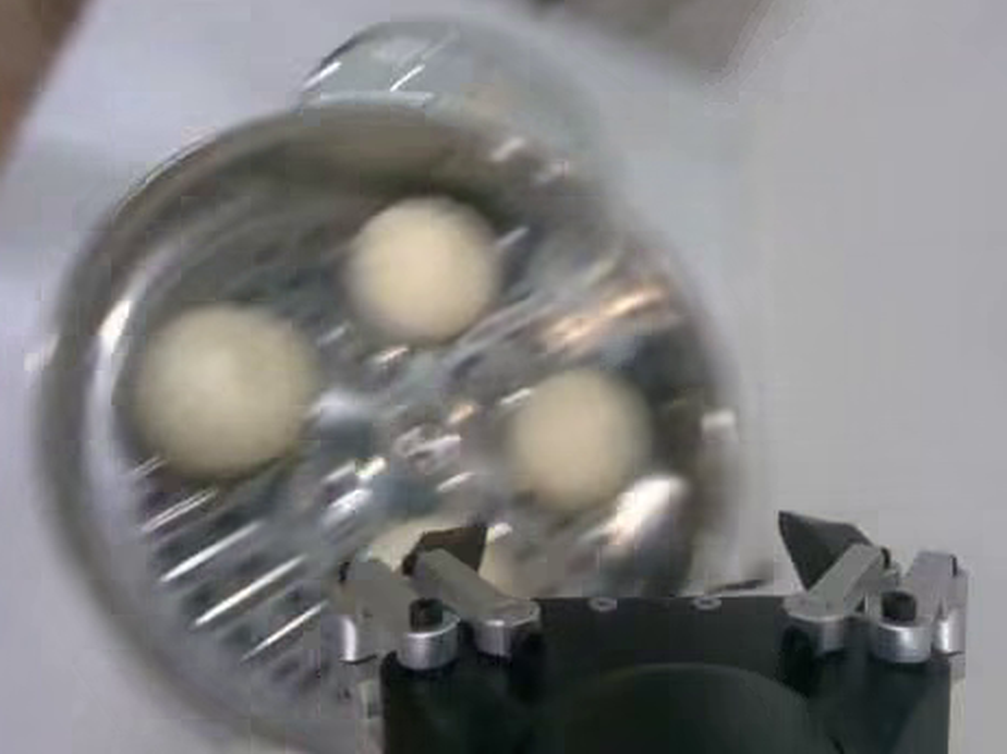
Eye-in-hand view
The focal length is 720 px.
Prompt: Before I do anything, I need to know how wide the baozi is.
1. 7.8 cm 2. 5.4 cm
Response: 1.

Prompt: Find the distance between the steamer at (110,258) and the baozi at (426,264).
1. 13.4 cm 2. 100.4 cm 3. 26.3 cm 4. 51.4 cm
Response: 1.

